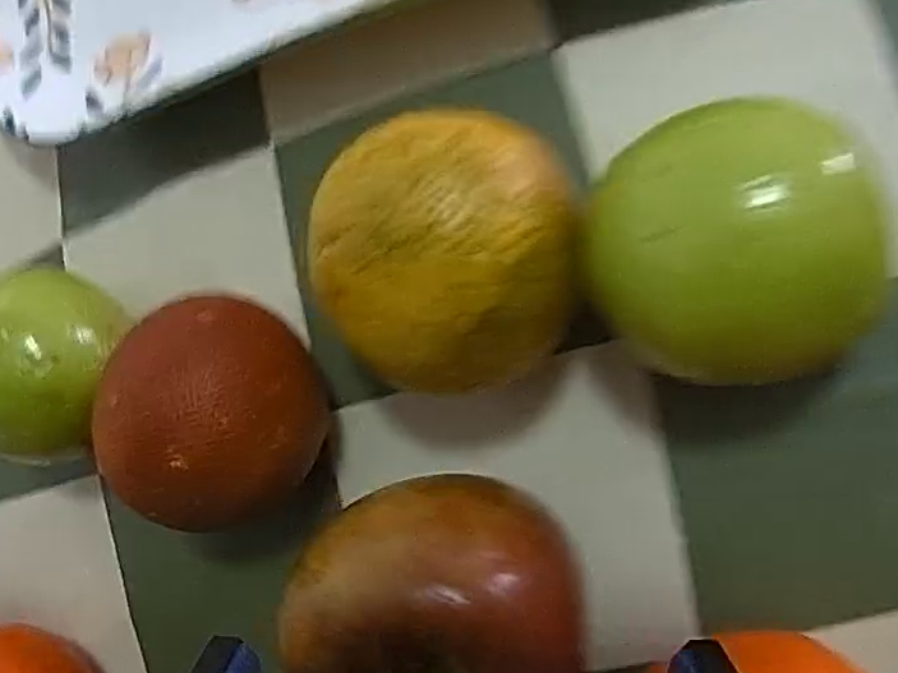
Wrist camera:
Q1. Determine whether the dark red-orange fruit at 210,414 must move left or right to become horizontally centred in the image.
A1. right

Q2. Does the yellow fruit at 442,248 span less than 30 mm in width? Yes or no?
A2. No

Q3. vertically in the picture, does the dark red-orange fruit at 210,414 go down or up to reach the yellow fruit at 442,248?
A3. up

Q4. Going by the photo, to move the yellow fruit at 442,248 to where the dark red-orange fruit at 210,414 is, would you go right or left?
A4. left

